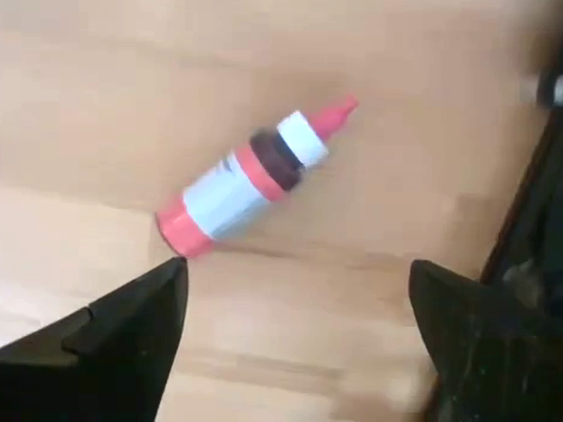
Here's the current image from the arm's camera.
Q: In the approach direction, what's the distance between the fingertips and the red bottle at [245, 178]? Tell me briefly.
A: About 0.093 meters, forward only.
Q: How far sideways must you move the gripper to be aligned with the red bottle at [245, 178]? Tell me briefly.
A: Approximately 0.022 meters left.
